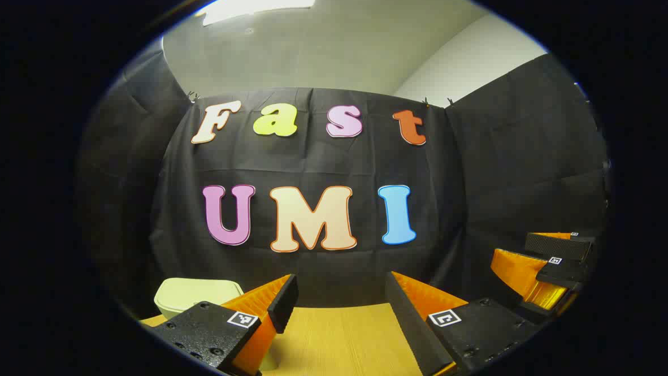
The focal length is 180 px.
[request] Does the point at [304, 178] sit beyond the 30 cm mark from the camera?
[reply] Yep.
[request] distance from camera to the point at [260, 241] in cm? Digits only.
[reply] 66.3
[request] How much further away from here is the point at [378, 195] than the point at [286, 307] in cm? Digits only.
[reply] 63.2
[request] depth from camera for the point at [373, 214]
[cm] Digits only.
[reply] 71.0
